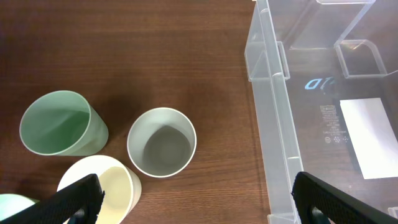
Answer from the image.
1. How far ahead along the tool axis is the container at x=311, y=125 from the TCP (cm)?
Approx. 20.6 cm.
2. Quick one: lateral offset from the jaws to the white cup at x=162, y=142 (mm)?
It's 54 mm to the left.
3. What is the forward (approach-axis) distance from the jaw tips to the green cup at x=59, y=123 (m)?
Around 0.172 m to go.
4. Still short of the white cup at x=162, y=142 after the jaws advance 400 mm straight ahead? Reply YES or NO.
NO
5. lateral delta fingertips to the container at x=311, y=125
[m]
0.178 m to the right, roughly.
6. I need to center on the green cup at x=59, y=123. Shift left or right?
Left, that's it.
